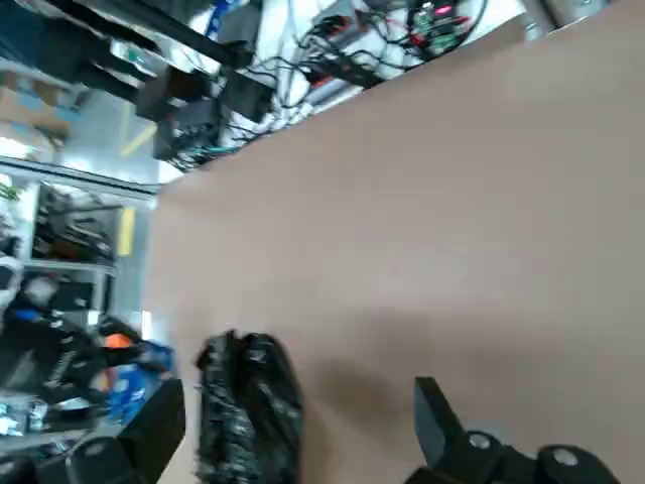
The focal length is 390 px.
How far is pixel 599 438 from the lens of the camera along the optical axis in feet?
1.200

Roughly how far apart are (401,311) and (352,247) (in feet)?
0.437

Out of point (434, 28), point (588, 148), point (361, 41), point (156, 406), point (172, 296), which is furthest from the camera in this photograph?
point (172, 296)

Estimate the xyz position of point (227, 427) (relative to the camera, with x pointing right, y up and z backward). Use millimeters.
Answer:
(-197, -373, -790)

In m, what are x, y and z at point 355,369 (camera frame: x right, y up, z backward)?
(0.047, -0.188, -0.583)

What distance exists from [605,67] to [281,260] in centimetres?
54.8

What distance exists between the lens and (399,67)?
60.2cm

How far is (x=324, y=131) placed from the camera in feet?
2.310

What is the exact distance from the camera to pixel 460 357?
471mm

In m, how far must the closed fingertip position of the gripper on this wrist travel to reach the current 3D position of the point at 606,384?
0.357

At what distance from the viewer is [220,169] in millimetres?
963

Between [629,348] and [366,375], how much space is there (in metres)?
0.318

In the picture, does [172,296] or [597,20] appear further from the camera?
[172,296]

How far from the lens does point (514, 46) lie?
0.473 meters

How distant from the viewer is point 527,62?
1.506 ft

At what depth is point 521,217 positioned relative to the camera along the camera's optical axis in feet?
1.449

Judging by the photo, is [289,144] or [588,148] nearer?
[588,148]

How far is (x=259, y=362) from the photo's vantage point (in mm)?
664

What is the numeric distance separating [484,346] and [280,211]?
453 mm

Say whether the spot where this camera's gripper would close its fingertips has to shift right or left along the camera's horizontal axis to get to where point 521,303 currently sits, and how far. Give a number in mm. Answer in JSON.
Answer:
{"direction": "right", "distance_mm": 227}

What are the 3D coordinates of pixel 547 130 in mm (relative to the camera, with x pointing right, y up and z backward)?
(251, 127, -434)

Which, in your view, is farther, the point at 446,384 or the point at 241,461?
the point at 241,461

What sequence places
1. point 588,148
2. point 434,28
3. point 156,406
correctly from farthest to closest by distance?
point 434,28 → point 588,148 → point 156,406

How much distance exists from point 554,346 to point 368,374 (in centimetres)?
25.3

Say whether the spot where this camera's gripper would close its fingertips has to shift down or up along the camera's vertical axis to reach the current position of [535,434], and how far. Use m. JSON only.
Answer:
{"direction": "down", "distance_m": 0.144}

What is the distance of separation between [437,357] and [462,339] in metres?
0.041

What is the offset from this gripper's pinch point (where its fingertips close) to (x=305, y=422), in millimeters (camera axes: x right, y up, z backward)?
(-21, -241, -485)
